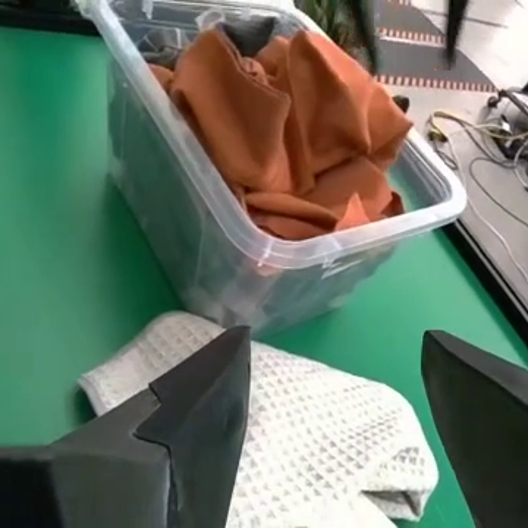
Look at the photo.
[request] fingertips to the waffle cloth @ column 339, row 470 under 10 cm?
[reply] Nope
